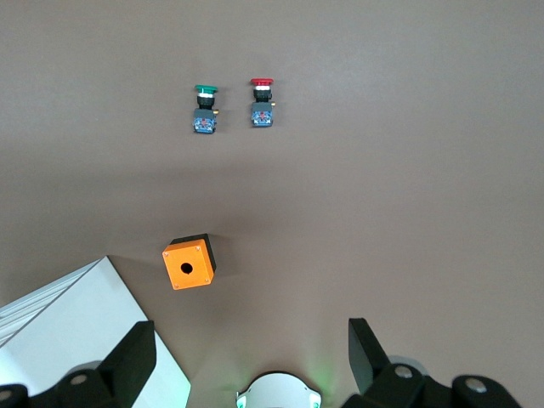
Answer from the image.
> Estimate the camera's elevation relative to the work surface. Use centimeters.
59.9cm
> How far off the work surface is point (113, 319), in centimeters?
9.3cm
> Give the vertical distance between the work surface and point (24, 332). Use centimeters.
24.5cm
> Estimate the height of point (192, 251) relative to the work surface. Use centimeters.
6.1cm
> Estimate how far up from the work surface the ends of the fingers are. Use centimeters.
45.8cm
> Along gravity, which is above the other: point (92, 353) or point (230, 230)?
point (92, 353)
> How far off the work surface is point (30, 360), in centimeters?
26.1cm
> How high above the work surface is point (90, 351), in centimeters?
17.8cm
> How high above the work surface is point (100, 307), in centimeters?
10.2cm
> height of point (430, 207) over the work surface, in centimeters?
0.0cm
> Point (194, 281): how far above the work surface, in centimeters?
6.2cm
